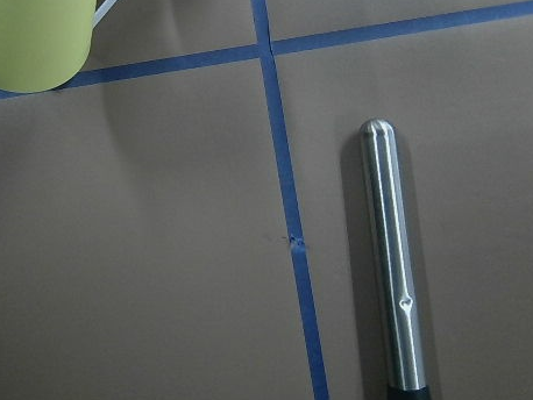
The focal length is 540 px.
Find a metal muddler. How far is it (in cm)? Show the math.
Position in the image: (406, 373)
Endpoints: (377, 263), (410, 260)
Size in pixels = √((410 − 377)² + (263 − 260)²) = 33 px
Real size ≈ 2.1 cm
Distance = focal length × real size / size in pixels = 540 × 2.1 / 33 = 34.4 cm
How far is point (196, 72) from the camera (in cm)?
37.2
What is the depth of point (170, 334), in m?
0.37
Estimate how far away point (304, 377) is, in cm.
36.5
